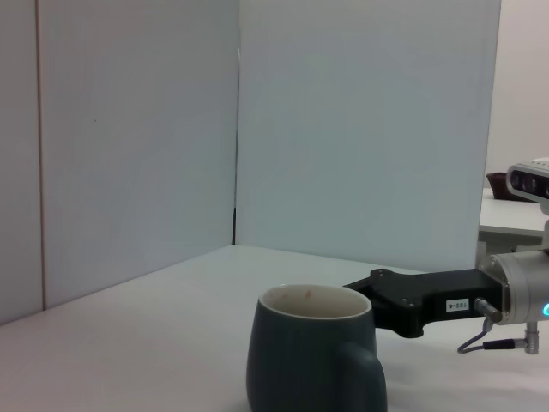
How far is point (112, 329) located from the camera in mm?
531

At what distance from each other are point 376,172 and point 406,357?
0.372 meters

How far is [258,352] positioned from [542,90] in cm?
274.5

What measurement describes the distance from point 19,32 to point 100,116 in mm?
128

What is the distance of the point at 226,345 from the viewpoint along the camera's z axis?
49.8 centimetres

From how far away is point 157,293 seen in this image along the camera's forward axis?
2.113 feet

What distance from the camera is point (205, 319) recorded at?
1.848 feet

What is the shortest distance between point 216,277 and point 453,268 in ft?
1.143

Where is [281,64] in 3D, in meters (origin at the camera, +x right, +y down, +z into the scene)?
(0.021, -0.230, 0.838)

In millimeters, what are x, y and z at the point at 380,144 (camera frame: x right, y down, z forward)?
(169, -96, 792)

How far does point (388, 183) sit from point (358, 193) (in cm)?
4.8

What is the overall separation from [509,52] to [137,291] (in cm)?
259.3

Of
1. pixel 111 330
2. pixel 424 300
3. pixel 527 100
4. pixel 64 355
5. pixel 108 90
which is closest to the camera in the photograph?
pixel 424 300

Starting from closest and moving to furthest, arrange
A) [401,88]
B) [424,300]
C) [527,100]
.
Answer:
1. [424,300]
2. [401,88]
3. [527,100]

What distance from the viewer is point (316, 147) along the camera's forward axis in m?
0.834

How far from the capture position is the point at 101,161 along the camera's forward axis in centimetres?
61.9

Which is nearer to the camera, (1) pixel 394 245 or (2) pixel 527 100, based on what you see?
(1) pixel 394 245

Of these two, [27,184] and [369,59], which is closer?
[27,184]

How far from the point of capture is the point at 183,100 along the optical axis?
740mm

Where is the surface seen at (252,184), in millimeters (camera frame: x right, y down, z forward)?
(-28, -40, 891)

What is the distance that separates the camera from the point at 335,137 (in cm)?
81.9

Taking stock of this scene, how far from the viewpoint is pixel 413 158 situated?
77.5cm

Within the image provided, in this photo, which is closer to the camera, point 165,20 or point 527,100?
point 165,20
